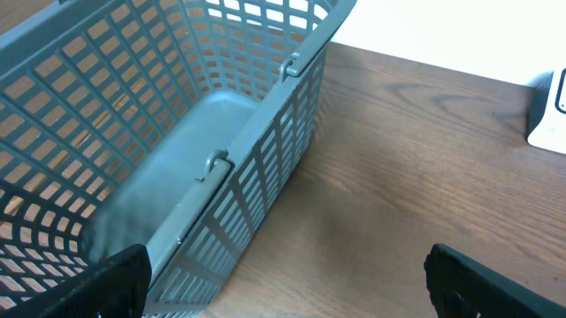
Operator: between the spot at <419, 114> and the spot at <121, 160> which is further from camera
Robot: The spot at <419, 114>
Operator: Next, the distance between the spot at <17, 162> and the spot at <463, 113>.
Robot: Around 667 millimetres
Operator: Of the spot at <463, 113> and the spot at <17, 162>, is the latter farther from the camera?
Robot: Nope
